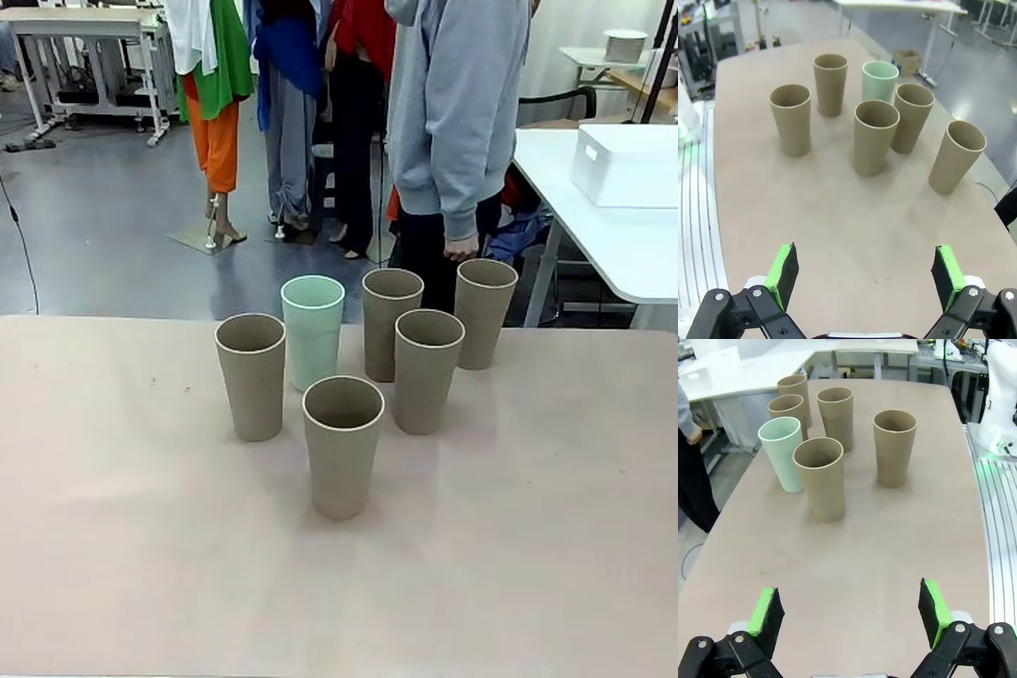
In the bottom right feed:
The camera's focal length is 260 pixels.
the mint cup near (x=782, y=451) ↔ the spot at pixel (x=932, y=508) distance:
13.3 in.
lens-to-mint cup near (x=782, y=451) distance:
19.2 in.
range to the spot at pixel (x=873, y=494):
22.6 in.
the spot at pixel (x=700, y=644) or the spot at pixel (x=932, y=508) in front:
The spot at pixel (x=700, y=644).
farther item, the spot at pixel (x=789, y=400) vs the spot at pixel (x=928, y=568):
The spot at pixel (x=789, y=400).
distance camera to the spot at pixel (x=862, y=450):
26.7 in.
